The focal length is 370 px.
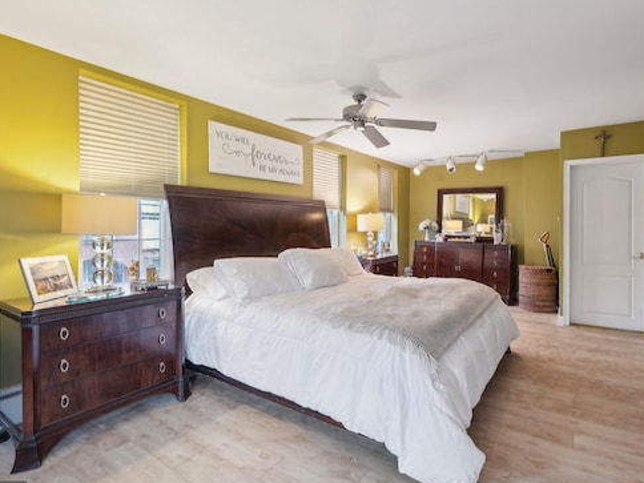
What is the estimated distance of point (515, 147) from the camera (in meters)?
5.32

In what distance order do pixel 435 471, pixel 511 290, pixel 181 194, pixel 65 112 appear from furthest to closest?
1. pixel 511 290
2. pixel 181 194
3. pixel 65 112
4. pixel 435 471

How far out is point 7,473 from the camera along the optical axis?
2221 mm

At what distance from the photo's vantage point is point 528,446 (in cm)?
211

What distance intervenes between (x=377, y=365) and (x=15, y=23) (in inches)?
118

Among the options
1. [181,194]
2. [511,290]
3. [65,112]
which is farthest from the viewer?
[511,290]

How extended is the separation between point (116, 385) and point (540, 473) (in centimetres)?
260

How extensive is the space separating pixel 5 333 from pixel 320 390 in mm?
1987

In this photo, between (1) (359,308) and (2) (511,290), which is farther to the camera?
(2) (511,290)

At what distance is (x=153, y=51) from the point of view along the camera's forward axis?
2739 mm

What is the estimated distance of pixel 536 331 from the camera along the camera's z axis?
14.0 feet

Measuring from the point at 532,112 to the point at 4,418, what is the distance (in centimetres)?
501

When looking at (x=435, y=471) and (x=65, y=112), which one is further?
(x=65, y=112)

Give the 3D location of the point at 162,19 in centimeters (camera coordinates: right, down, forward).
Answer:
(-95, -134, 230)

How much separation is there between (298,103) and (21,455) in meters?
3.20

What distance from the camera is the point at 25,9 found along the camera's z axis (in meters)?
2.29

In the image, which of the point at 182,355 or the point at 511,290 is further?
the point at 511,290

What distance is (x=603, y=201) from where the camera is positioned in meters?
4.26

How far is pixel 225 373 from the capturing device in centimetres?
289

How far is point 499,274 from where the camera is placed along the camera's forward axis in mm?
5808

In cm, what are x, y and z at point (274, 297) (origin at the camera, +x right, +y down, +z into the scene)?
(-36, 44, 304)

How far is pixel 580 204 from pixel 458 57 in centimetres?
305

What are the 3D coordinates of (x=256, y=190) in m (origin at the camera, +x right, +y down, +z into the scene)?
(-0.71, -0.57, 4.24)
